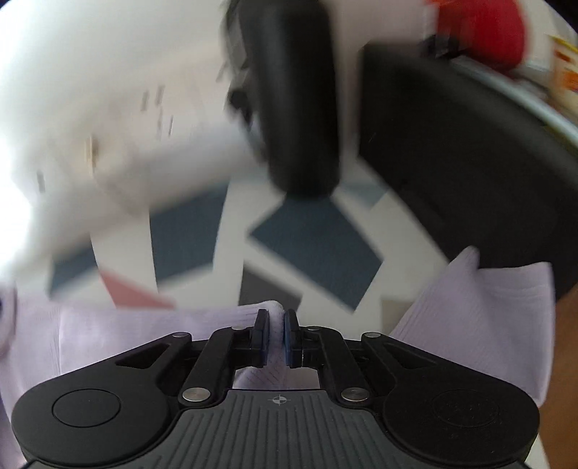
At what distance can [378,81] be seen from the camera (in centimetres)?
23.2

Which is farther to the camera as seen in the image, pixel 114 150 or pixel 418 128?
pixel 114 150

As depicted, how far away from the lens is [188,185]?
1.059 ft

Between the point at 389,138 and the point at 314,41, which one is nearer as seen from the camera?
the point at 314,41

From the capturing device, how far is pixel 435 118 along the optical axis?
0.614 feet

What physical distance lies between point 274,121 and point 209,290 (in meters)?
0.160

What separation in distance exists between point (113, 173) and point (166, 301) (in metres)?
0.174

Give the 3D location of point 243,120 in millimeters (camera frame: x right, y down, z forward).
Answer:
(-36, -139, 281)

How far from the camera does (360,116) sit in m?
0.291

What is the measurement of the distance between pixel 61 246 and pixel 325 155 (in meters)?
0.375

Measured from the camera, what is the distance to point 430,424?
0.041m

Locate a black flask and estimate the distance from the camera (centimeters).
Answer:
(296,101), 20.6 centimeters

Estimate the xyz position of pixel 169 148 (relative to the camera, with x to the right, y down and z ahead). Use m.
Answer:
(-0.123, -0.112, 0.283)

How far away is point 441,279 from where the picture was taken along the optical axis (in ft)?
0.637

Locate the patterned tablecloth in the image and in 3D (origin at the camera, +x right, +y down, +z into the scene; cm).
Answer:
(318, 245), at (3.9, 0.1, 24.3)

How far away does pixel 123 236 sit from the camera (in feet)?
0.958

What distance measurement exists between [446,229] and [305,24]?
0.713ft

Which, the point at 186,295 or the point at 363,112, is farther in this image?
the point at 363,112

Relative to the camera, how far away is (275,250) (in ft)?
0.809
